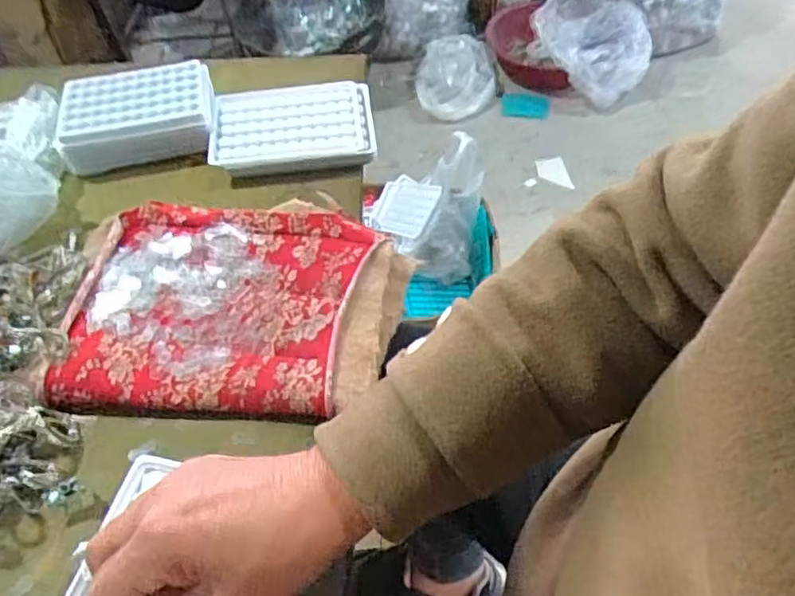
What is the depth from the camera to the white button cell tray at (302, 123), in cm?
53.7
